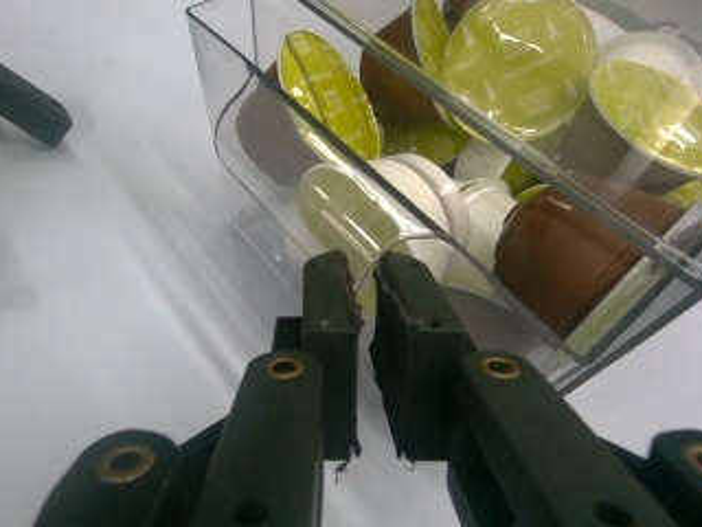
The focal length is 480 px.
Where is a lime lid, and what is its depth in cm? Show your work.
Position in the image: (319, 80)
Opposite edges: (284, 44), (380, 140)
Apparent span = √((380 − 284)² + (140 − 44)²) = 136 px
Real span ≈ 4.5 cm
Distance = focal length × real span / apparent span = 480 × 4.5 / 136 = 15.9 cm
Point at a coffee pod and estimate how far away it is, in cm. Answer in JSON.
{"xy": [564, 258], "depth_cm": 10.7}
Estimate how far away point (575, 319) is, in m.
0.106
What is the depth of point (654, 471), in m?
0.057
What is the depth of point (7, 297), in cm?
20.3
